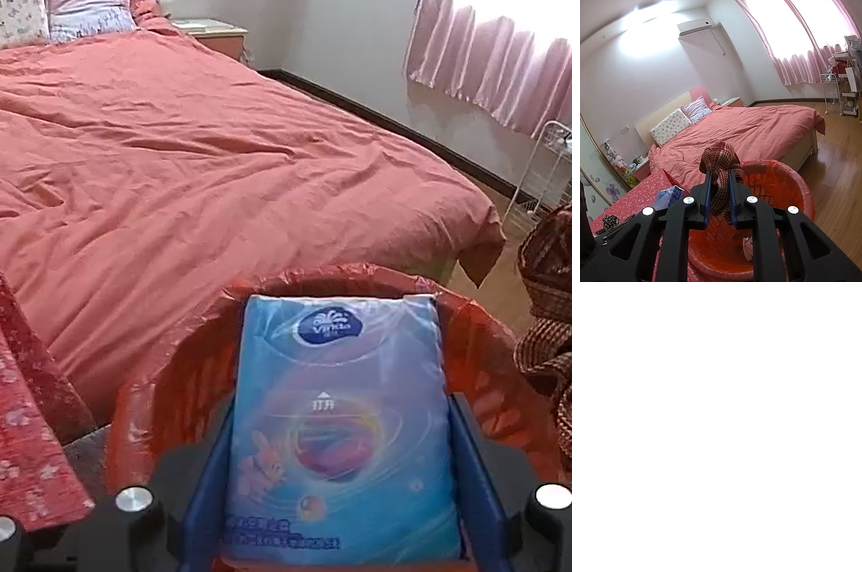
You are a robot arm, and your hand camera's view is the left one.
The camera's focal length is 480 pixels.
Q1. Relative to the camera, is the blue tissue pack at column 342, row 416 nearer than the point at column 250, row 108? True or false?
A1. True

Q2. Please compare the point at column 16, row 440 and the point at column 460, row 137 and say which is nearer to the camera.
A2. point at column 16, row 440

Q3. The point at column 313, row 390 closer than the point at column 185, row 59? True or false?
A3. True

Q4. Is the point at column 208, row 324 or is the point at column 506, row 181 the farther one from the camera?
A4. point at column 506, row 181

